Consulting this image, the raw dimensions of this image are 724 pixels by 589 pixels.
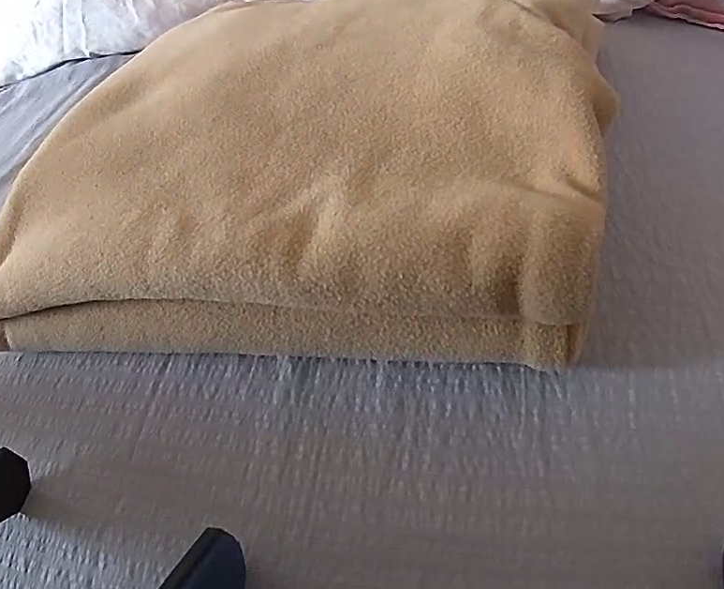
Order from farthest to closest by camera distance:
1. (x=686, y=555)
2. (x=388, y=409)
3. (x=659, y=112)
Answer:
(x=659, y=112)
(x=388, y=409)
(x=686, y=555)

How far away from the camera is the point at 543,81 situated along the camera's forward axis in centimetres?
12.6

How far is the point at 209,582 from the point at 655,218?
169mm

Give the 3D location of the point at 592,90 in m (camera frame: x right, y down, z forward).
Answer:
(0.052, -0.050, 0.128)

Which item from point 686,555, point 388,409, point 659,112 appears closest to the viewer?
point 686,555

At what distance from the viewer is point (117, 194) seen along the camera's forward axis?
141mm

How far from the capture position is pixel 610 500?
124mm

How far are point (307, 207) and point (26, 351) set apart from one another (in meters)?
0.128

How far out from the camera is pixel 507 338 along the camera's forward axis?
0.397 feet

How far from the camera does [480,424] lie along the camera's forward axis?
0.143m

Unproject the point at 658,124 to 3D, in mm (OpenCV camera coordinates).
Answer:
(116, -73, 214)

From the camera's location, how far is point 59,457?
160mm

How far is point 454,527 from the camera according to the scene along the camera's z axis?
0.420 ft

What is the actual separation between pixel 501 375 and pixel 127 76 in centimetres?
15.1

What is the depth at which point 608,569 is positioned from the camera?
0.114 meters

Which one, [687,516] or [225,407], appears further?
[225,407]

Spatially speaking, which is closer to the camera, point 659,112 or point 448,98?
point 448,98

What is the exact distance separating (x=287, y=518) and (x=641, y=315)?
0.111 metres

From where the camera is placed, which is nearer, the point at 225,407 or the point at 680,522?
the point at 680,522

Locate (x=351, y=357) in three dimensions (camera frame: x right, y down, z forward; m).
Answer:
(-0.003, 0.017, 0.163)

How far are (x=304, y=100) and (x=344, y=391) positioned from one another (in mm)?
75

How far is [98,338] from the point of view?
170mm

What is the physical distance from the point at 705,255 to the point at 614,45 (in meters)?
0.146
